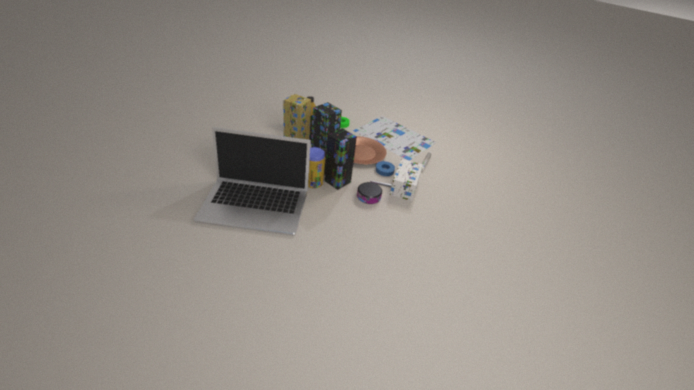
Work out how far the can at pixel (369,193) is from the camera's viewpoint. Answer in feet. Leave out the unit. 4.2
is the camera less than 2.8 ft away from the box at pixel (406,179)
Return a boolean. false
Looking at this photo, would you say pixel (211,149) is nearer to the camera than pixel (582,354)? Return a boolean. false
Is pixel (493,247) less than 2 ft out from the lens? Return a boolean. false
distance pixel (211,149) and the box at pixel (406,179)
Answer in feet. Leave out the unit. 2.4
How far are the laptop at pixel (257,182) and the can at pixel (369,193) from each other? Answer in feet. Leave out the unit. 1.2
From pixel (292,134), how far is pixel (218,151)? Answer in feet. Leave out the unit. 1.0
So how far away from us is the laptop at pixel (257,182) in this picture? Answer in feet. Leave out the unit. 4.2
